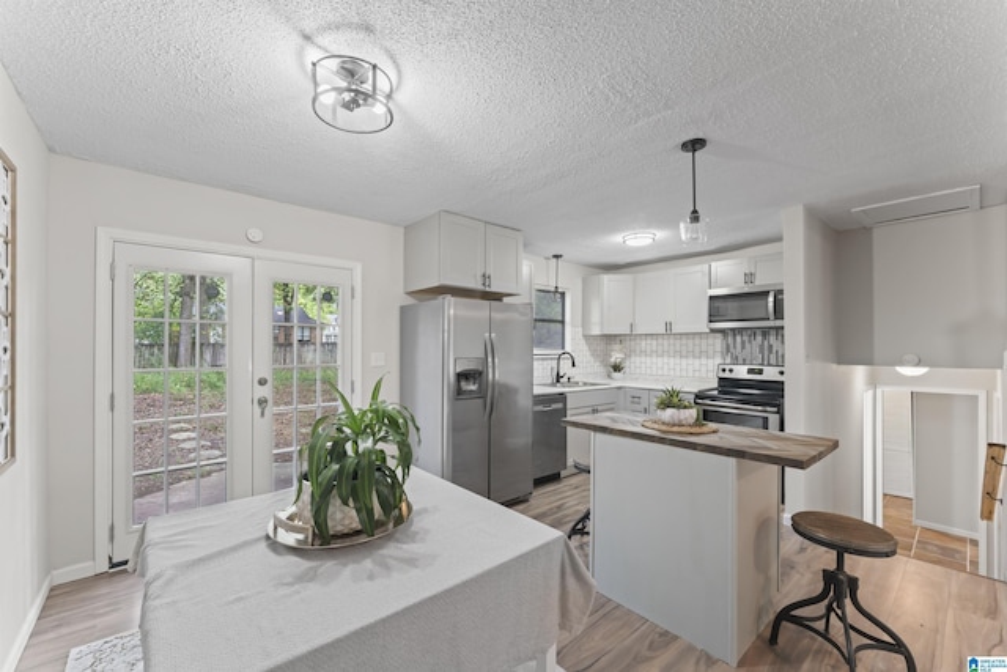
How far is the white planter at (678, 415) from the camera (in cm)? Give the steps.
Edges: (655, 416), (697, 416)
Physical span: about 21.5 cm
Span in pixels = 697 - 655 = 42 px
Focal length: about 440 px
Distance = focal length * physical span / span in pixels = 440 * 21.5 / 42 = 225.2 cm
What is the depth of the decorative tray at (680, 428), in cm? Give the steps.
Edges: (642, 425), (718, 430)
Physical span: about 37.6 cm
Span in pixels = sqrt((718 - 642)^2 + (430 - 425)^2) = 76 px
Distance = focal length * physical span / span in pixels = 440 * 37.6 / 76 = 217.7 cm
